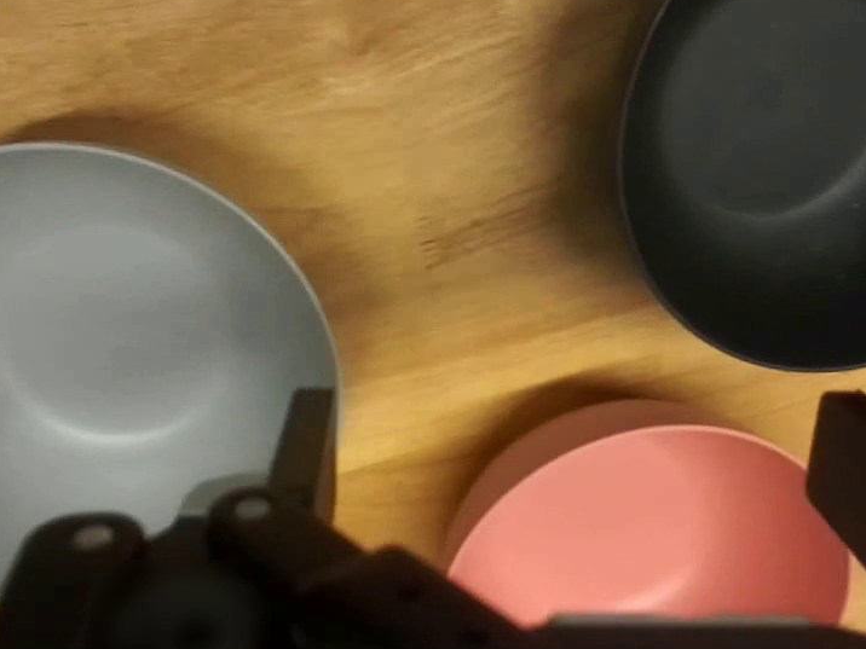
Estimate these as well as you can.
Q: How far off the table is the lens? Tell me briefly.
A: It's 33 cm up.
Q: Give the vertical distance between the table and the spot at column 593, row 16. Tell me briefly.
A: It's 0 cm up.
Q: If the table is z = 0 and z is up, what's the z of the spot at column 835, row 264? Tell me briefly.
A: Its height is 2 cm.
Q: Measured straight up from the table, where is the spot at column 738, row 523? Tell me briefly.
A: Its height is 2 cm.
